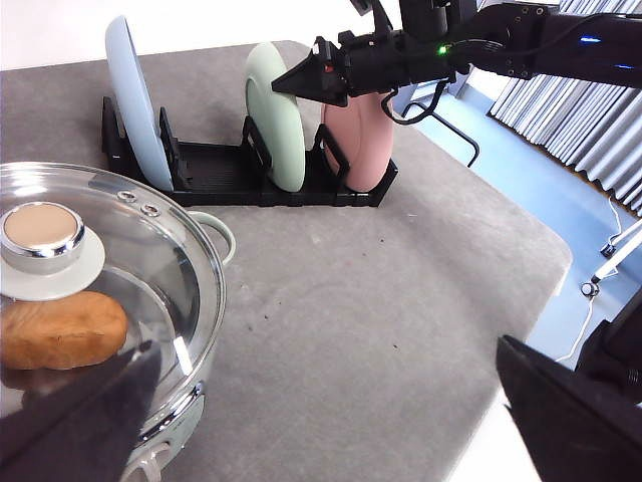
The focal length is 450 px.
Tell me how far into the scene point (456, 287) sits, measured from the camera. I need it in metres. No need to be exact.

approximately 0.70 m

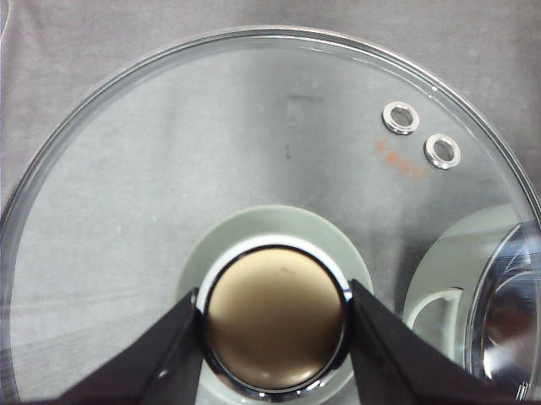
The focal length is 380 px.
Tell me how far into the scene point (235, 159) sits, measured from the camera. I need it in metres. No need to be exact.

approximately 0.43 m

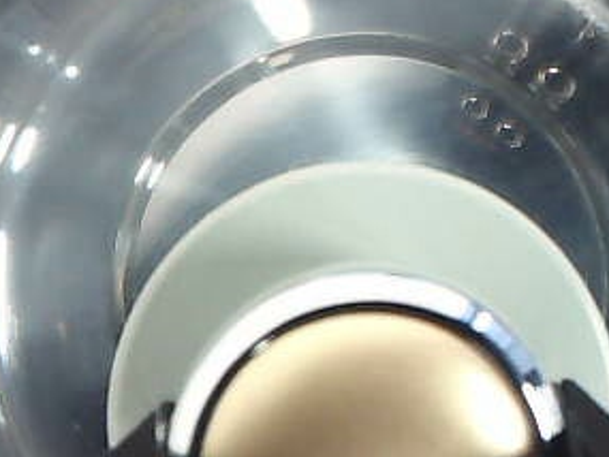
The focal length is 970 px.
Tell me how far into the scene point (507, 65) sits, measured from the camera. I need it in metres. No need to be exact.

approximately 0.25 m

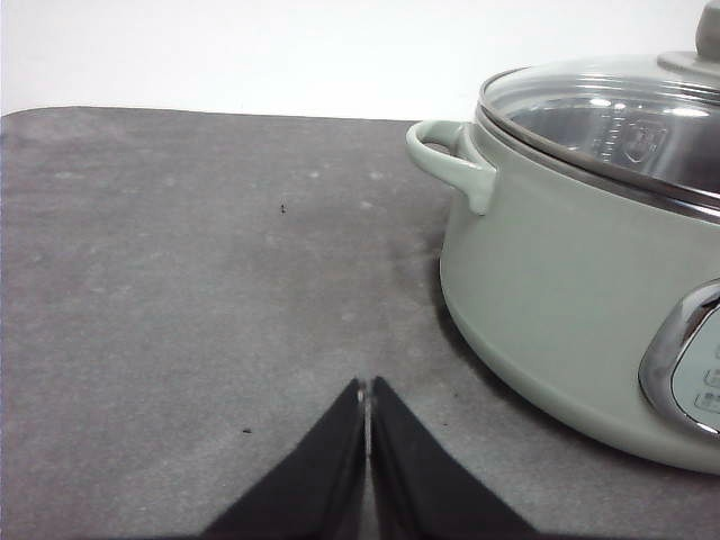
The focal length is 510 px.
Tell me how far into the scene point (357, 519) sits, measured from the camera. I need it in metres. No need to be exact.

approximately 0.11 m

